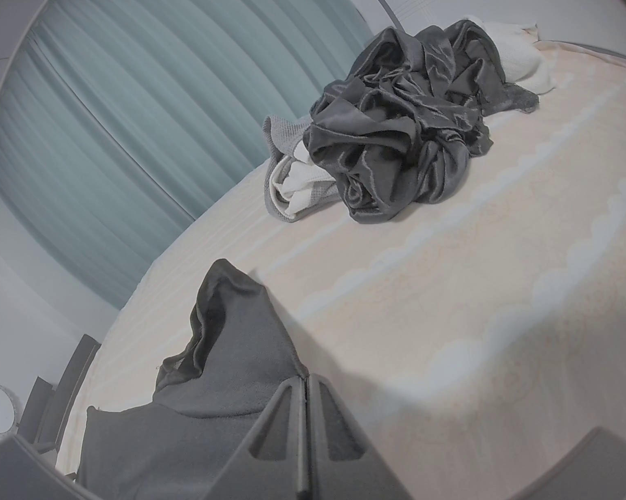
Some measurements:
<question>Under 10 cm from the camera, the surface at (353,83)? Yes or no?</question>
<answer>no</answer>
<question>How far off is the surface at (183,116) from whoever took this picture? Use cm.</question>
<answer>108.6 cm</answer>
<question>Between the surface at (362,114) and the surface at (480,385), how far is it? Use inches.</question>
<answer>5.7 in</answer>
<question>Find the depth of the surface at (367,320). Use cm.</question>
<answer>11.1 cm</answer>
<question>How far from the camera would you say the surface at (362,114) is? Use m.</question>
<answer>0.112 m</answer>
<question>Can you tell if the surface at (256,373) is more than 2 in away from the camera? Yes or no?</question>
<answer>yes</answer>
